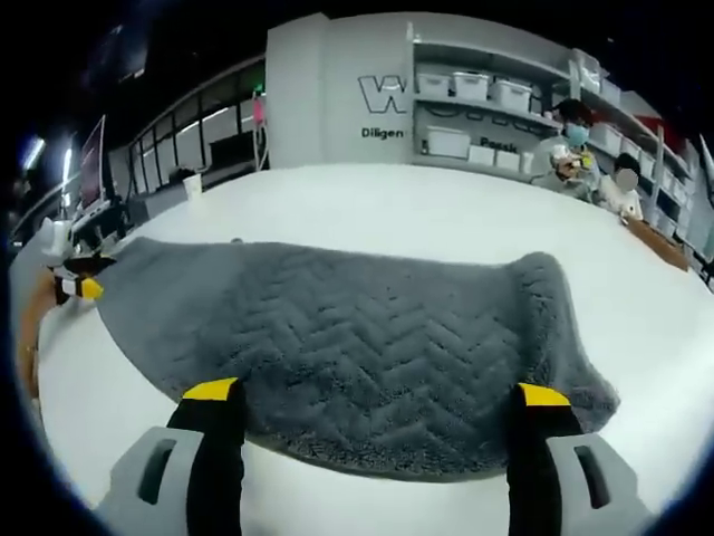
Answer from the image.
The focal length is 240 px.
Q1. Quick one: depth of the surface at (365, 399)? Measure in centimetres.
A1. about 9.7 cm

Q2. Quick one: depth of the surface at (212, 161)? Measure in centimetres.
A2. about 268.3 cm

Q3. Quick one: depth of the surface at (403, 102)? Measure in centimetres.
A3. about 195.2 cm

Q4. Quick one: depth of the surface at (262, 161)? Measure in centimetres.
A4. about 227.5 cm

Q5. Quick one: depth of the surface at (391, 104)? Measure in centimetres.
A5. about 199.2 cm

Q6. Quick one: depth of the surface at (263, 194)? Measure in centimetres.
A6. about 52.3 cm

